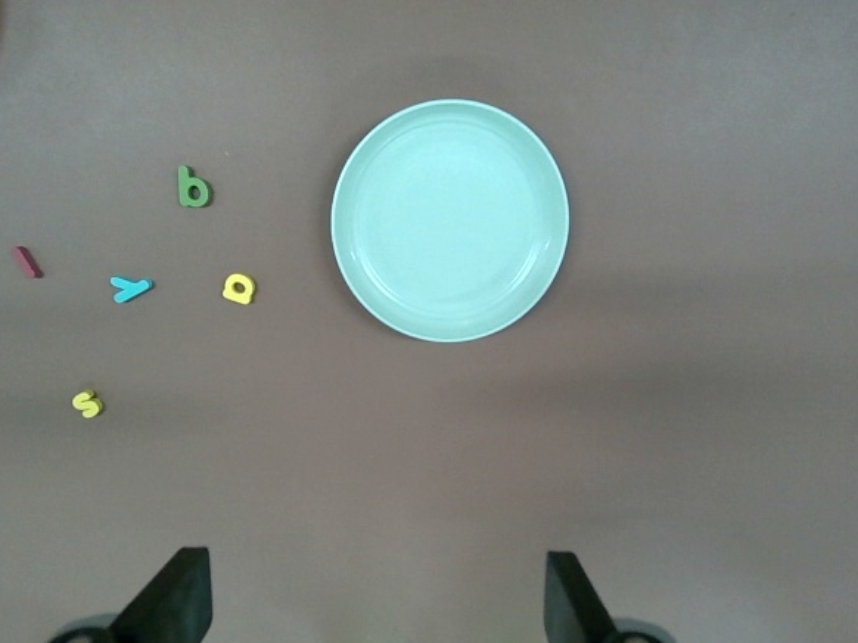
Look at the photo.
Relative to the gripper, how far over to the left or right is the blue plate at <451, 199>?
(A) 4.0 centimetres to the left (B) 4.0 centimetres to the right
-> B
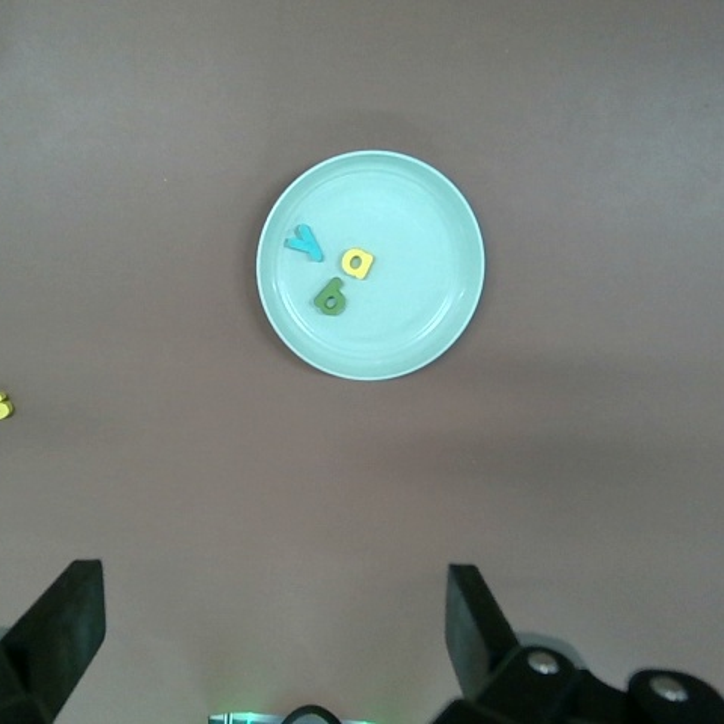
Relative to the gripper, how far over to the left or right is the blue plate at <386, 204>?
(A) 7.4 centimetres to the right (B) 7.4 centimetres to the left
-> A
